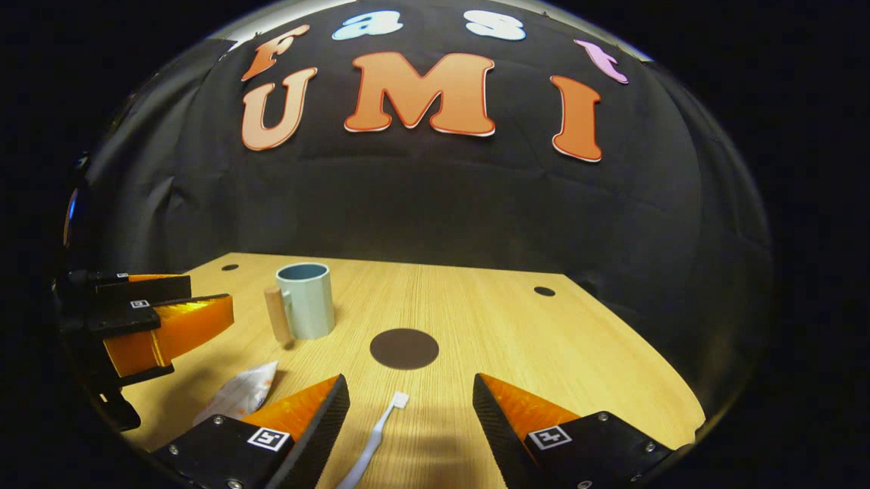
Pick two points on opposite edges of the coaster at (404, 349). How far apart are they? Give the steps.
True span ≈ 8.5 cm
Opposite edges: (369, 349), (438, 349)
Span in the image = 438 - 369 = 69 px
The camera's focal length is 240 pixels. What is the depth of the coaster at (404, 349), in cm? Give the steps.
Depth = focal length · true span / span in the image = 240 · 8.5 / 69 = 29.6 cm
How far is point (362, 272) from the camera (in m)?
0.54
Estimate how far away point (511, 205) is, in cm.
50.5
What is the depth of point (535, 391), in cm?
20.8
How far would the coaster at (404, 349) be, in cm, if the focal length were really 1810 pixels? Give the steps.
Depth = focal length · true span / span in the image = 1810 · 8.5 / 69 = 223.0 cm
